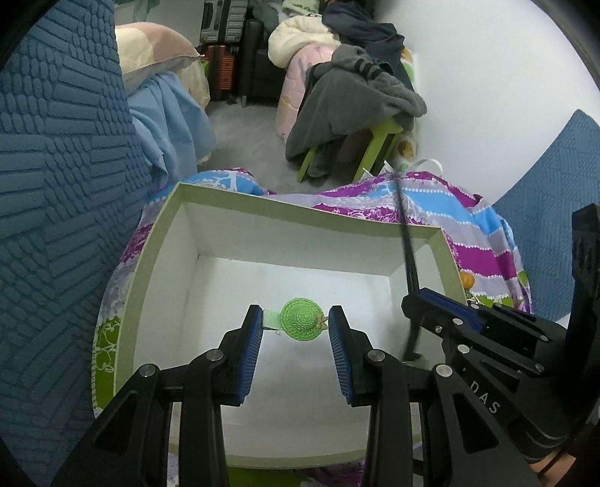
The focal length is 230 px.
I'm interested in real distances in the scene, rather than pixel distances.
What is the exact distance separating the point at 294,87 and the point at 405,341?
41.39 inches

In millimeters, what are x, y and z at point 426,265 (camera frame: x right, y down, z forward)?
(131, 14, 203)

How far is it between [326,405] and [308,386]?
28 millimetres

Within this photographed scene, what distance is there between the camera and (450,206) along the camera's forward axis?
15.68 inches

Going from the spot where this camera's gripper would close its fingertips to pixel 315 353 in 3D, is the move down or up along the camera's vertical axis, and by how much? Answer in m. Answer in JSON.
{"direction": "down", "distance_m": 0.068}

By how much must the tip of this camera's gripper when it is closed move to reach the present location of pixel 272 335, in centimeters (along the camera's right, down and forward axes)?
(-2.1, 4.8, 8.6)

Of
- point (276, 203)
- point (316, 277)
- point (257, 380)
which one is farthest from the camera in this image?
point (316, 277)

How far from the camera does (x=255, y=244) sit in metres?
0.220

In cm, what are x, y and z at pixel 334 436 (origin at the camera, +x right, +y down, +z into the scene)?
(3.9, 18.3, 17.1)

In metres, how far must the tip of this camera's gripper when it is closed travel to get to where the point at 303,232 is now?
0.083

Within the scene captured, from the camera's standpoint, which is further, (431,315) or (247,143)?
(247,143)

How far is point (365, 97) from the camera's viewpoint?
21.57 inches

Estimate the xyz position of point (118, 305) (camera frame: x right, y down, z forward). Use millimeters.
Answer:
(-117, 36, 117)

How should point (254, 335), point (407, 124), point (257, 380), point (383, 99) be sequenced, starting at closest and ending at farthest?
point (254, 335), point (257, 380), point (383, 99), point (407, 124)

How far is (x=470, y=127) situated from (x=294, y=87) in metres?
0.745

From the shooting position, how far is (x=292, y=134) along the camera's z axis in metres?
0.836

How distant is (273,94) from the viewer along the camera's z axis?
1223 mm

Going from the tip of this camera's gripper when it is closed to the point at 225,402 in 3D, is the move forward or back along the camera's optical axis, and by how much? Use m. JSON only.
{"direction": "back", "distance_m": 0.068}

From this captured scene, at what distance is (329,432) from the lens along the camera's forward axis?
0.567 ft

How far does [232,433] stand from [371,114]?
2.459ft

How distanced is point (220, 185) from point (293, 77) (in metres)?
0.928

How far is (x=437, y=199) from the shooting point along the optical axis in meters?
0.400

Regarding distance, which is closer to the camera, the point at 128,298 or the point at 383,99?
the point at 128,298

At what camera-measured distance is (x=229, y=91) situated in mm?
1208

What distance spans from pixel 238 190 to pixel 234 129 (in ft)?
3.430

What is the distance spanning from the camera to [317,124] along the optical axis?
0.705 m

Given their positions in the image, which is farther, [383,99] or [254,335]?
[383,99]
